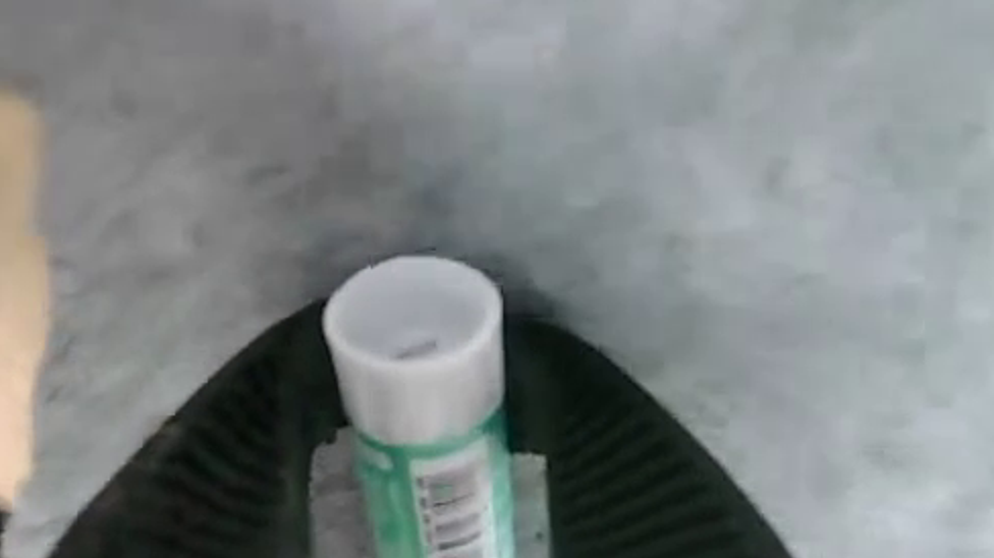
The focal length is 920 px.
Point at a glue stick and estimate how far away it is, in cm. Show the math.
Location: (412, 326)
Edge pixels: (363, 488), (509, 479)
Apparent size = √((509 - 363)² + (488 - 479)²) = 146 px
Actual size ≈ 1.9 cm
Depth = focal length × actual size / apparent size = 920 × 1.9 / 146 = 12.0 cm
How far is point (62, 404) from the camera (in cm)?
13.8
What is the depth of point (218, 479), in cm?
9.8
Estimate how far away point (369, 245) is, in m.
0.122
